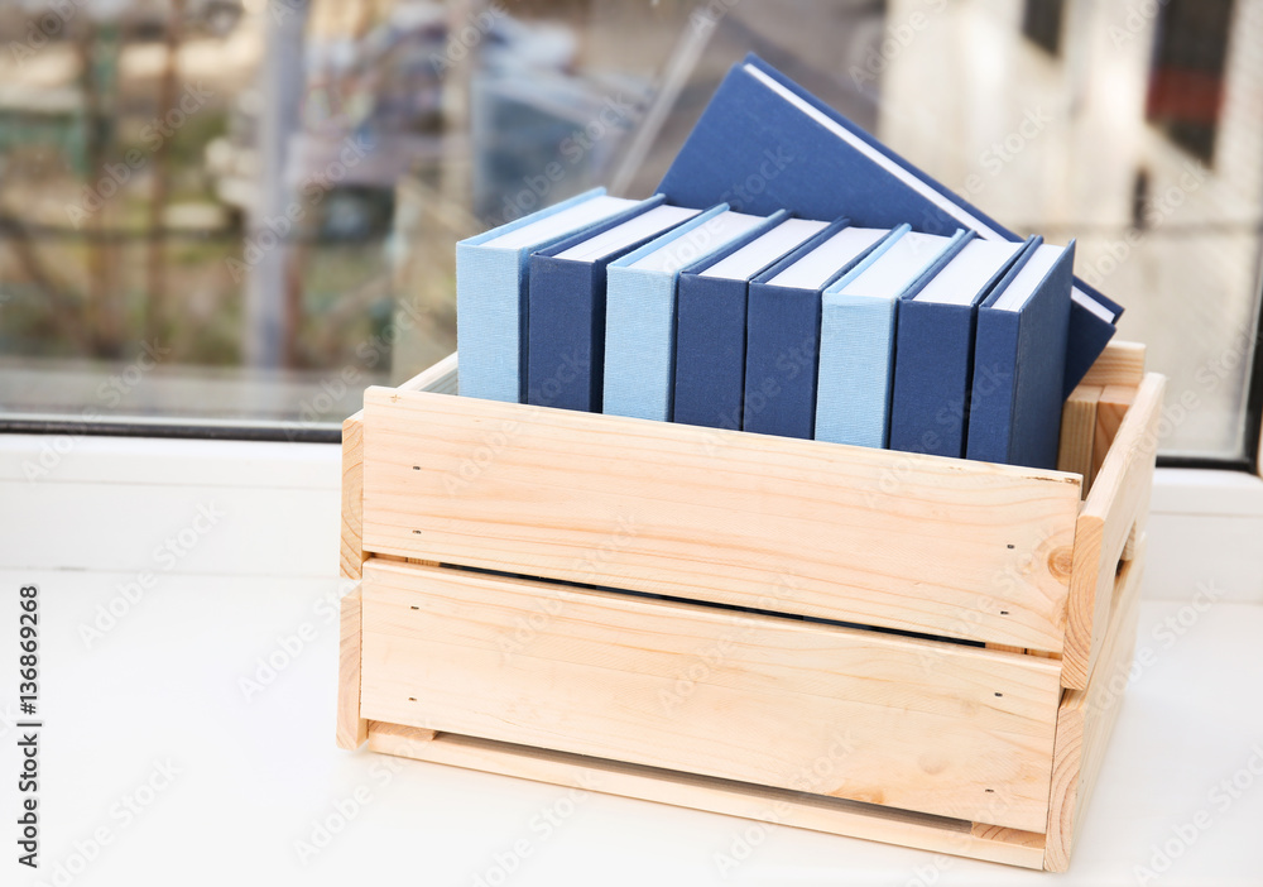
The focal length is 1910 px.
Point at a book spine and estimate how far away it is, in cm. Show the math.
Pixel: (491, 322)
Edge pixels: (486, 248), (496, 399)
Size in pixels = sqrt((496 - 486)^2 + (399 - 248)^2) = 151 px
Real size ≈ 6.5 cm
Depth = focal length * real size / size in pixels = 1910 * 6.5 / 151 = 82.2 cm
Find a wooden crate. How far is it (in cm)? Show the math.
Pixel: (748, 609)
Edge pixels: (344, 571), (1133, 641)
Size in pixels = sqrt((1133 - 344)^2 + (641 - 571)^2) = 792 px
Real size ≈ 33.1 cm
Depth = focal length * real size / size in pixels = 1910 * 33.1 / 792 = 79.8 cm
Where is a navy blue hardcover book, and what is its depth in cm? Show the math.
Pixel: (836, 180)
Edge pixels: (704, 115), (1117, 320)
Size in pixels = sqrt((1117 - 704)^2 + (320 - 115)^2) = 461 px
Real size ≈ 21.6 cm
Depth = focal length * real size / size in pixels = 1910 * 21.6 / 461 = 89.5 cm
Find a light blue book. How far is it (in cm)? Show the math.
Pixel: (869, 336)
Edge pixels: (831, 440), (907, 225)
Size in pixels = sqrt((907 - 831)^2 + (440 - 225)^2) = 228 px
Real size ≈ 9.3 cm
Depth = focal length * real size / size in pixels = 1910 * 9.3 / 228 = 77.9 cm
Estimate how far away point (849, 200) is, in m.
0.896
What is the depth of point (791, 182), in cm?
90.2
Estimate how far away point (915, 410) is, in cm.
77.3
